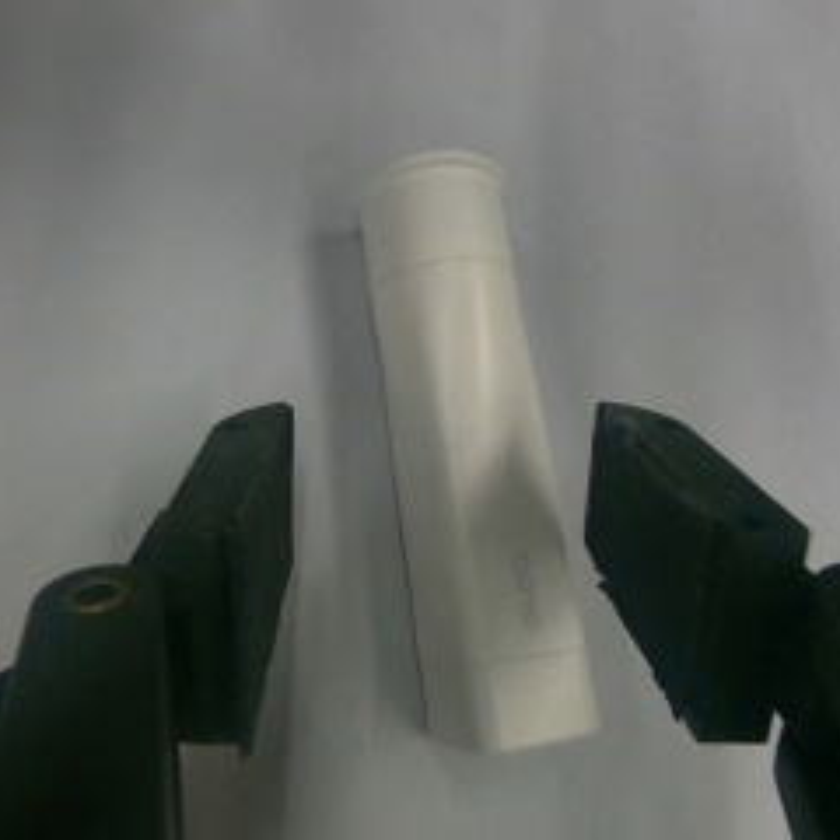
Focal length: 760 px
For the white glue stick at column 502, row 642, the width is 0.8 inches.
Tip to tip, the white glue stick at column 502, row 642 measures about 3.6 inches.
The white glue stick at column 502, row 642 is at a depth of 4.2 inches.
